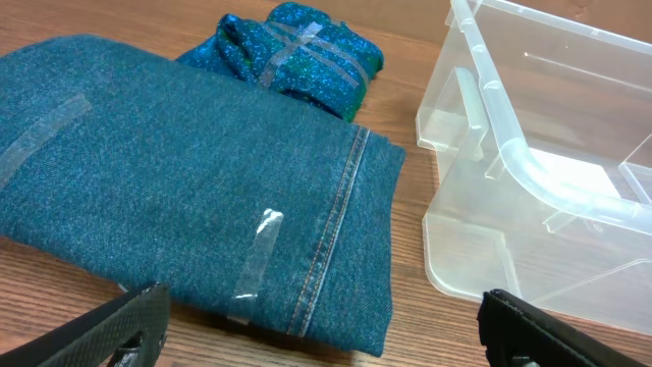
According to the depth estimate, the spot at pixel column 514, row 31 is 33.3 centimeters from the camera.
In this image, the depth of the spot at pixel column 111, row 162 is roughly 18.7 centimeters.
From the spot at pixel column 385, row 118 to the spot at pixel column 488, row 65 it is 17.2 centimeters.
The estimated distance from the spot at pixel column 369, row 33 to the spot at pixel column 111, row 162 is 46.4 centimeters.
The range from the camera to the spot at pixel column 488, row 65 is 21.8 centimeters.
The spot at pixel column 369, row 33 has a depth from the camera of 53.9 centimeters.
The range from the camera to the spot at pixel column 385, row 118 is 38.5 centimeters.
